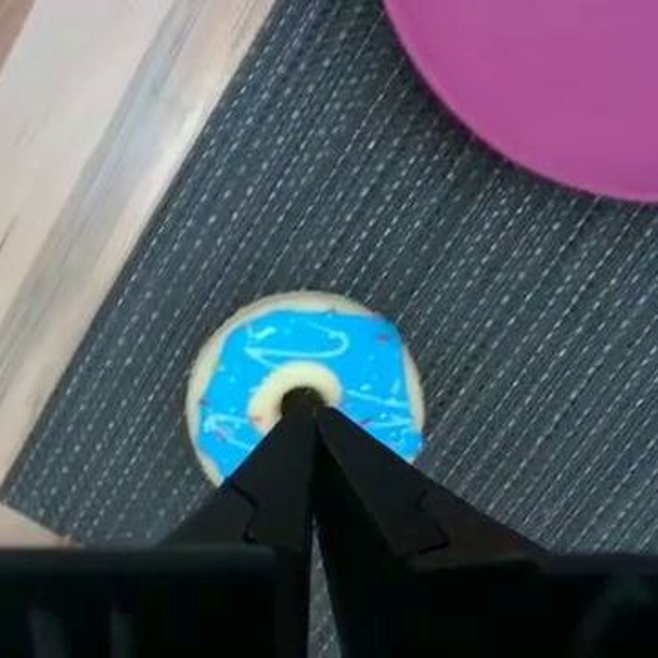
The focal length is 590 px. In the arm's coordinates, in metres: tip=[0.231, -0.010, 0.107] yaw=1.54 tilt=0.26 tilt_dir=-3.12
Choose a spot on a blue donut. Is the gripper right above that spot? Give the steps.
Blue donut: at (302, 382)
Going straight down, the gripper lands at: (297, 368)
Offset right in the image ≈ 0.002 m
Offset up in the image ≈ -0.005 m
Image right, in the arm's axes = (cos(yaw), sin(yaw)) = (cos(1.54), sin(1.54)) = (0.031, 1.000)
Image up, in the arm's axes = (-sin(yaw), cos(yaw)) = (-1.000, 0.031)
Move = offset right × image right + offset up × image up = 0.002 × (0.031, 1.000) + (-0.005) × (-1.000, 0.031) = (0.005, 0.002) m
New position = tip + move = (0.231, -0.010) + (0.005, 0.002) = (0.236, -0.008) m
Length of the move = √(0.005² + 0.002²) = 0.005 m
Lined up (within 0.02 m)? 0.005 < 0.02, so yes
